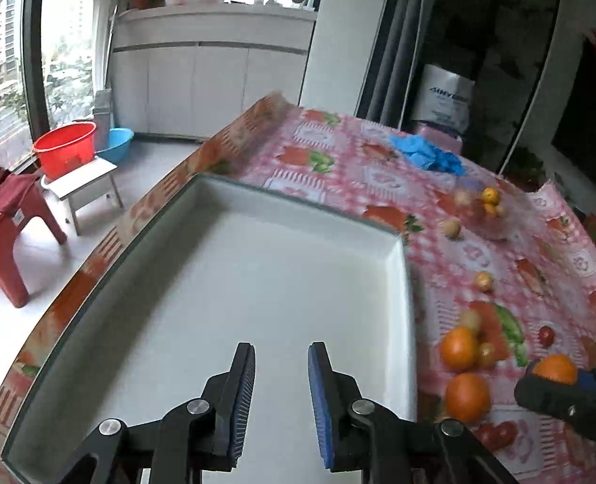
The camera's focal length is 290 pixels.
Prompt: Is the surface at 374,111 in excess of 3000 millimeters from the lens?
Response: No

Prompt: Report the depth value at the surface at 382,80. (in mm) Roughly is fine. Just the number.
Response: 1168

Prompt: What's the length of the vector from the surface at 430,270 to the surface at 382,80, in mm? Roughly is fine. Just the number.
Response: 1195

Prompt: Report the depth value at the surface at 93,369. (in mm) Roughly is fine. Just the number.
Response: 142

